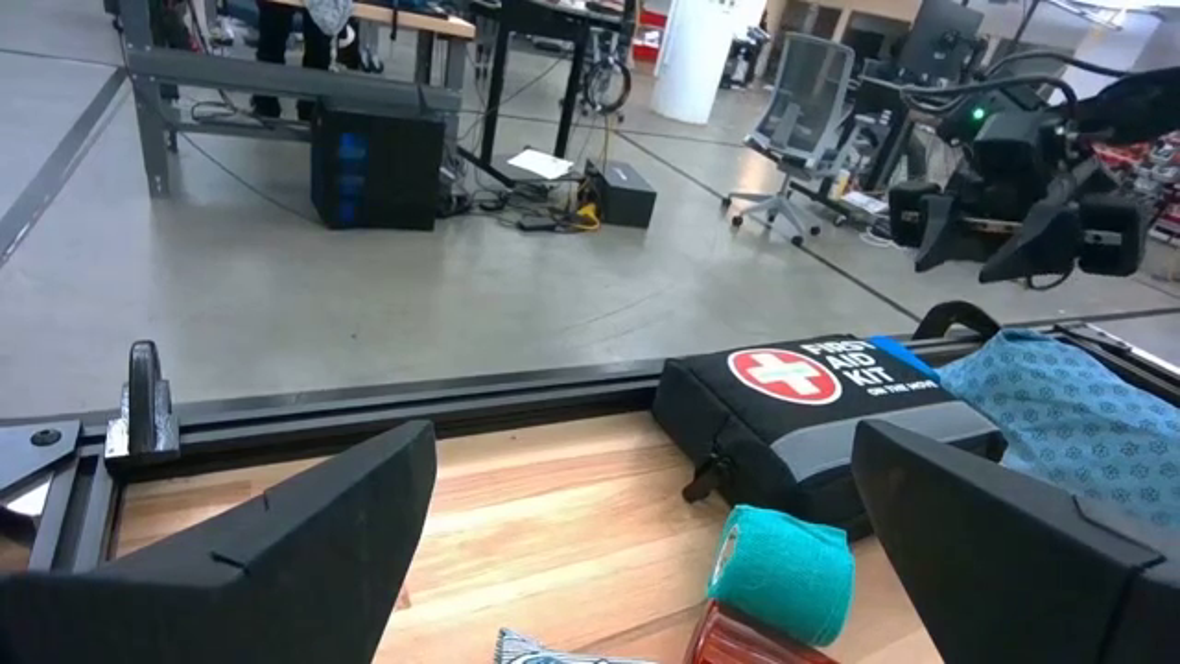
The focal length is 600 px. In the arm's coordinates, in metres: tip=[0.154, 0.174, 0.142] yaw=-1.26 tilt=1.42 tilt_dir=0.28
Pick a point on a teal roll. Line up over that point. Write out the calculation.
Teal roll: at (784, 569)
Spot straight below the gripper: below the picture
Offset right in the picture: about 0.096 m
Offset up in the picture: about 0.086 m
Picture right, in the arm's axes = (cos(yaw), sin(yaw)) = (cos(-1.26), sin(-1.26)) = (0.306, -0.952)
Picture up, in the arm's axes = (-sin(yaw), cos(yaw)) = (0.952, 0.306)
Move = offset right * picture right + offset up * picture up = 0.096 * (0.306, -0.952) + 0.086 * (0.952, 0.306) = (0.111, -0.065) m
Goal = tip + move = (0.154, 0.174) + (0.111, -0.065) = (0.265, 0.109) m
Length of the move = sqrt(0.111^2 + (-0.065)^2) = 0.129 m
Already lined up (within 0.02 m)? 0.129 >= 0.02, so no
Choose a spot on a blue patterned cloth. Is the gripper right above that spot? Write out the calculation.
Blue patterned cloth: at (1092, 432)
Spot straight below the gripper: below the picture
Offset right in the picture: about 0.363 m
Offset up in the picture: about 0.238 m
Picture right, in the arm's axes = (cos(yaw), sin(yaw)) = (cos(-1.26), sin(-1.26)) = (0.306, -0.952)
Picture up, in the arm's axes = (-sin(yaw), cos(yaw)) = (0.952, 0.306)
Move = offset right * picture right + offset up * picture up = 0.363 * (0.306, -0.952) + 0.238 * (0.952, 0.306) = (0.338, -0.273) m
Goal = tip + move = (0.154, 0.174) + (0.338, -0.273) = (0.492, -0.099) m
Length of the move = sqrt(0.338^2 + (-0.273)^2) = 0.434 m
Lined up (within 0.02 m)? 0.434 >= 0.02, so no
